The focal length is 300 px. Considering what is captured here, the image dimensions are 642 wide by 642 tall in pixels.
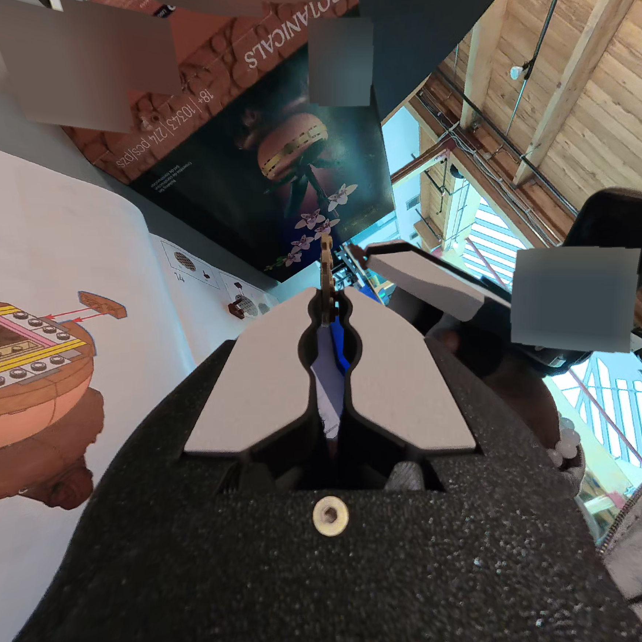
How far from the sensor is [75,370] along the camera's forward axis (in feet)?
0.351

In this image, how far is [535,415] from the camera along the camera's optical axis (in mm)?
168

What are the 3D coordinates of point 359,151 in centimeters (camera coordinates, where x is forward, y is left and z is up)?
(27.2, -3.7, 16.1)

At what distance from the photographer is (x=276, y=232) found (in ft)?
1.054

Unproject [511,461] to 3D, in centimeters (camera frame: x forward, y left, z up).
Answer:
(6.1, -3.9, -2.9)

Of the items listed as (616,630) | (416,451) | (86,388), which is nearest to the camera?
(616,630)

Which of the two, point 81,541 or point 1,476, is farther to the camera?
point 1,476

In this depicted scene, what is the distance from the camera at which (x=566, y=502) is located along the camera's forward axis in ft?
0.178

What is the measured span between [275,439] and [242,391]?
0.057 ft

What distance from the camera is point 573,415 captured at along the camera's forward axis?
4652 mm

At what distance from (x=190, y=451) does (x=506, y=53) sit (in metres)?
4.974

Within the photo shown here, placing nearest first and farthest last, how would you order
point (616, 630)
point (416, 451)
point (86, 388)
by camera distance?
point (616, 630), point (416, 451), point (86, 388)

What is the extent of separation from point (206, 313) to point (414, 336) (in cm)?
16.0

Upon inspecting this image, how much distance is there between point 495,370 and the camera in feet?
0.537

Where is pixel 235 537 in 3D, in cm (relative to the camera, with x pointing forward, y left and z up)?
(4.9, 1.4, -3.4)

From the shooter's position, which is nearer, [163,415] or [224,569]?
[224,569]

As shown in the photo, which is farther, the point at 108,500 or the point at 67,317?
the point at 67,317

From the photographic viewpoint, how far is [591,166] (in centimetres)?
305.9

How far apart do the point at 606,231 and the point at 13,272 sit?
0.927 ft

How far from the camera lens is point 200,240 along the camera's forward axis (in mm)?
268

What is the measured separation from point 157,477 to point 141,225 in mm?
157

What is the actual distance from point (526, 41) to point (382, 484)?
4.646 metres

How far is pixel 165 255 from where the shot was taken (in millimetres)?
199
